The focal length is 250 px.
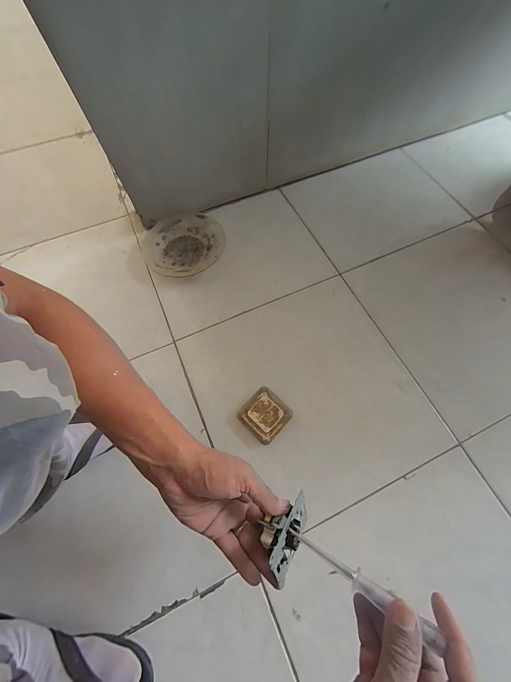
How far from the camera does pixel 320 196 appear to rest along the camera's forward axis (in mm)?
677

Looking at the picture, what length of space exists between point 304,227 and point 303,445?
0.50m

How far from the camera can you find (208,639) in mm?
364

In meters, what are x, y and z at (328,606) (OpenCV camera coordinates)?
(0.106, 0.386, 0.368)

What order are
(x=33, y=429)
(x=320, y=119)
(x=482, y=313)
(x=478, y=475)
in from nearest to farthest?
(x=33, y=429)
(x=478, y=475)
(x=482, y=313)
(x=320, y=119)

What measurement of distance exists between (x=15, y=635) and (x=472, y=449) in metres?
0.72

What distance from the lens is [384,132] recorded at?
67.0cm

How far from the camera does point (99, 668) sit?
0.32 metres

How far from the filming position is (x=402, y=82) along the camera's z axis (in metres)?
0.59

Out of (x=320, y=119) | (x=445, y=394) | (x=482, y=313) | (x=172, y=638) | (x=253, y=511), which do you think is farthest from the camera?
(x=320, y=119)

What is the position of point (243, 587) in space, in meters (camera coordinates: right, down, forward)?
(-0.019, 0.370, 0.381)

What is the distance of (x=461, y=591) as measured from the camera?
378mm

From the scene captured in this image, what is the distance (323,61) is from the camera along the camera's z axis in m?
0.52

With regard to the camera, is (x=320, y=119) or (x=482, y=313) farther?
(x=320, y=119)

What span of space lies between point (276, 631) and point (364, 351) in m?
0.47

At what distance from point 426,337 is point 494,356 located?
132 millimetres

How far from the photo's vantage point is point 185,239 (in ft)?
2.08

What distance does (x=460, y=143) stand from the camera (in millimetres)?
725

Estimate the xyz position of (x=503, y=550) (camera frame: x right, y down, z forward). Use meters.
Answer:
(0.387, 0.327, 0.395)

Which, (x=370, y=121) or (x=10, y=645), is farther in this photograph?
(x=370, y=121)

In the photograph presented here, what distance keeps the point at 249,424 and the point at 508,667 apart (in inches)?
18.80

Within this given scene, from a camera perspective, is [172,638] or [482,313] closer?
[172,638]

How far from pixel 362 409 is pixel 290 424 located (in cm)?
13.9
